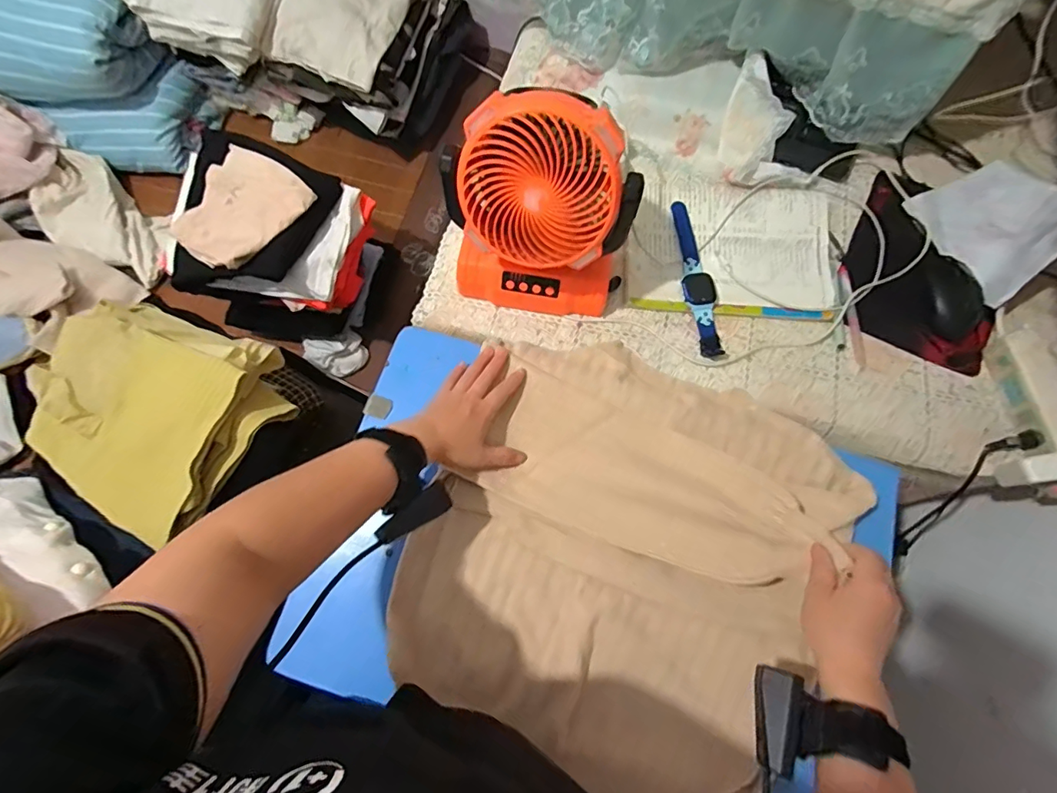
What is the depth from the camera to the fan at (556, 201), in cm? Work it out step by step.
Edges: (543, 87), (543, 313)
True size parallel to the image plane ≈ 24.2 cm
Size in pixels = 313 - 87 = 226 px
Focal length ≈ 490 px
Distance = focal length · true size / size in pixels = 490 · 24.2 / 226 = 52.5 cm
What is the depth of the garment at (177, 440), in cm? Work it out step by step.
Edges: (275, 346), (112, 524)
True size parallel to the image plane ≈ 27.0 cm
Size in pixels = √((275 - 112)² + (524 - 346)²) = 241 px
Distance = focal length · true size / size in pixels = 490 · 27.0 / 241 = 54.9 cm
